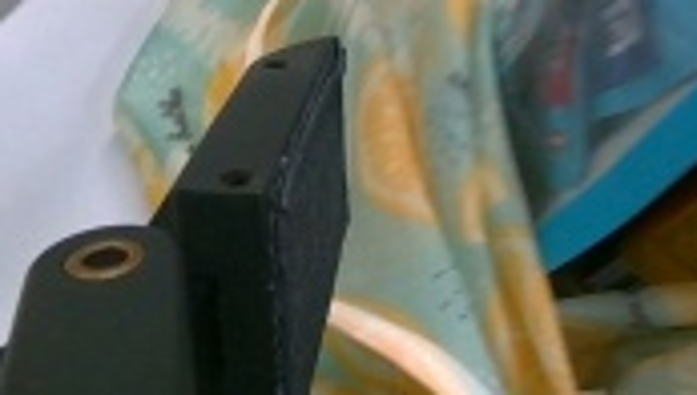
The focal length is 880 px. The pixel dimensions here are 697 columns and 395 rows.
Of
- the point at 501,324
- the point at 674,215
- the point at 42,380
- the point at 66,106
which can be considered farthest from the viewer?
the point at 66,106

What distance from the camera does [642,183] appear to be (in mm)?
151

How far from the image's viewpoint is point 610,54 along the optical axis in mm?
155

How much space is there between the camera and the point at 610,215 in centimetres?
15.8

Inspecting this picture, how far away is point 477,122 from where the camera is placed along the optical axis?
0.177m

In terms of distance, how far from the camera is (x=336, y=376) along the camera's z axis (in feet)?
0.627

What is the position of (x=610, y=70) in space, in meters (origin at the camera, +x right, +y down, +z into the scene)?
(0.048, -0.023, 0.155)

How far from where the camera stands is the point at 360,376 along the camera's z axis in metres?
0.188

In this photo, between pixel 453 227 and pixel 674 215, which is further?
pixel 674 215

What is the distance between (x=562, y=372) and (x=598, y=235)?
28 mm

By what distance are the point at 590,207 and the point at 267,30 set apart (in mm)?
93

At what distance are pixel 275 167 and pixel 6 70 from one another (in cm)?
16.5

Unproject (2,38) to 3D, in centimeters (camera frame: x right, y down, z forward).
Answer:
(-8.6, -4.1, 22.8)

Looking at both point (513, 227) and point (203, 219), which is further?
point (513, 227)

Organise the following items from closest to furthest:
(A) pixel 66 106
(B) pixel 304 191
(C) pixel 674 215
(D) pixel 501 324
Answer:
1. (B) pixel 304 191
2. (D) pixel 501 324
3. (C) pixel 674 215
4. (A) pixel 66 106

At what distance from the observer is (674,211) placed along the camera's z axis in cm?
19.5

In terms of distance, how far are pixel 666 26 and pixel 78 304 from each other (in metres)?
0.108

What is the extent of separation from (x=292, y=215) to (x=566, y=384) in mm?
103

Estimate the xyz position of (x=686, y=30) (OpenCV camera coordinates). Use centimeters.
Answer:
(5.6, -2.7, 13.6)

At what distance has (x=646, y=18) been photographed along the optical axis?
0.146 m

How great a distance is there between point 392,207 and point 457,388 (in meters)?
0.043

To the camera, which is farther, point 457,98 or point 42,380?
point 457,98

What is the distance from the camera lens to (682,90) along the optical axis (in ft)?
0.453
